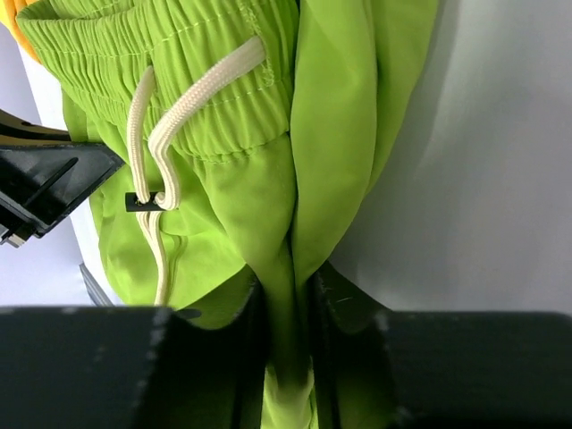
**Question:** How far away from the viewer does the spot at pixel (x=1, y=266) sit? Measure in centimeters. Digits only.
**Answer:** 65.0

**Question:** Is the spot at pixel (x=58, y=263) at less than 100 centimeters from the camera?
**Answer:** yes

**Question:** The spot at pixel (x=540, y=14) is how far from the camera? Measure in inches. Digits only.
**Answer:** 3.4

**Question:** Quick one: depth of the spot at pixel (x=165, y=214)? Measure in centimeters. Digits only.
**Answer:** 18.8

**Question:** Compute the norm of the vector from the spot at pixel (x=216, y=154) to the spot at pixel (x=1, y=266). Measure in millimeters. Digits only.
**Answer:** 760

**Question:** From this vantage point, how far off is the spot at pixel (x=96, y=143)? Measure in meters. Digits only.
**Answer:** 0.251

